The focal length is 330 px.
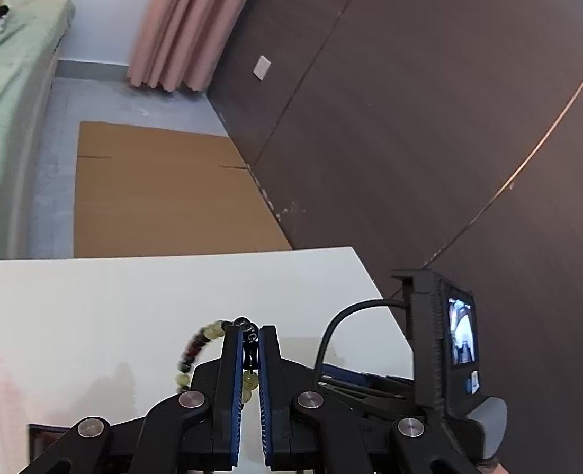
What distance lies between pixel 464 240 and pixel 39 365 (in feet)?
2.439

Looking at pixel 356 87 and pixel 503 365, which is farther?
pixel 356 87

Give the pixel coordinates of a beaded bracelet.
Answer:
(200, 344)

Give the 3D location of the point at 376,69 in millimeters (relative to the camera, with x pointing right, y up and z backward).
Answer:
(251, 467, -809)

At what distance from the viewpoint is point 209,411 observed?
74 millimetres

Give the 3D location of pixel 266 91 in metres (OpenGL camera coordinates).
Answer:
(-0.085, 0.579, -1.205)

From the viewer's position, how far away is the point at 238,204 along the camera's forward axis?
112.8cm

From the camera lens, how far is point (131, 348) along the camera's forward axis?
221 millimetres

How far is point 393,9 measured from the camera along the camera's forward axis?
2.410ft

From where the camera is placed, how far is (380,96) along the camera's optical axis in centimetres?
80.7

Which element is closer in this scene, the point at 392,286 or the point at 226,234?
the point at 392,286

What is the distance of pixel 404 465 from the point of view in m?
0.056

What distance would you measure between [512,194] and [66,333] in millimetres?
745

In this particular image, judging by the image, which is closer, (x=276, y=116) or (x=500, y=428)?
(x=500, y=428)

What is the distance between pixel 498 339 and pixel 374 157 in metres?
0.545

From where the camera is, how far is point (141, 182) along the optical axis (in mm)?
965

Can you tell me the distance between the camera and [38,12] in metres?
0.582

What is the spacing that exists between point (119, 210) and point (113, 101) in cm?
70.8
